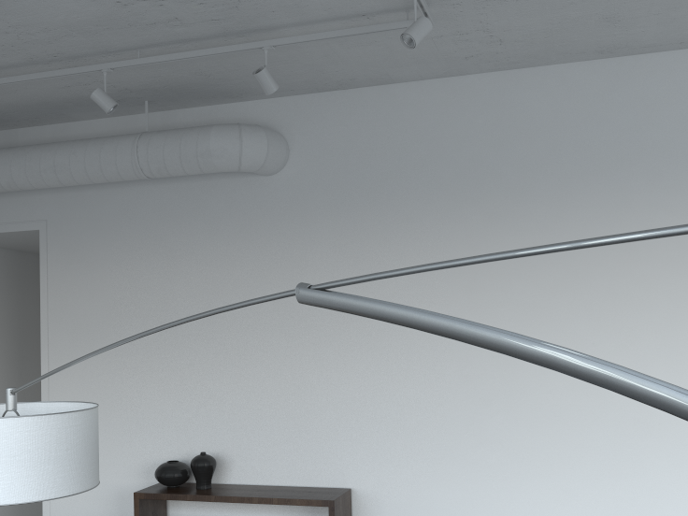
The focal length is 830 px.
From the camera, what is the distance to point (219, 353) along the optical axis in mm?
5647

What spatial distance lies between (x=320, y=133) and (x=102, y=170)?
58.4 inches

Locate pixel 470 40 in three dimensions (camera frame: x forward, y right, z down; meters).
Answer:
(4.68, 0.70, -1.21)

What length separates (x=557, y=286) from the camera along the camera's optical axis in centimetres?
507

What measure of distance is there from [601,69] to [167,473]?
3.72 meters

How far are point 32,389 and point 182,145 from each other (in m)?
3.32

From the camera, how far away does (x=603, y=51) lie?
4963 millimetres

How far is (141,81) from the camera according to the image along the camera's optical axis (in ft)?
17.1

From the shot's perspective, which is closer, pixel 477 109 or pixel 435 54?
pixel 435 54

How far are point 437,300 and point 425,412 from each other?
0.71m

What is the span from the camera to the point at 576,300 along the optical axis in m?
5.03

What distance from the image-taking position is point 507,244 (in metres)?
5.17

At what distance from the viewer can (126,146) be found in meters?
5.46

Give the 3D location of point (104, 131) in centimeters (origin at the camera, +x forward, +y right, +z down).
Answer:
(602, -175, -92)

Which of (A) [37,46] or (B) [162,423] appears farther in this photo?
(B) [162,423]

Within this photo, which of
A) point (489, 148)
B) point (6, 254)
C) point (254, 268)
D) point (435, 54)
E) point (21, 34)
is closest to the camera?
point (21, 34)

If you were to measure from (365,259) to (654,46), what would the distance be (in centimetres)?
212

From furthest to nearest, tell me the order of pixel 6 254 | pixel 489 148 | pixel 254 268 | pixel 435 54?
pixel 6 254 > pixel 254 268 > pixel 489 148 > pixel 435 54

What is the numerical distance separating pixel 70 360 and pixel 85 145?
1.58 metres

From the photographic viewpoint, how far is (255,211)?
565 centimetres

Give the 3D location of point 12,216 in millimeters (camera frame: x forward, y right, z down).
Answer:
(6194, -2503, -315)

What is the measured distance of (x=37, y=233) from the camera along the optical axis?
20.7 feet
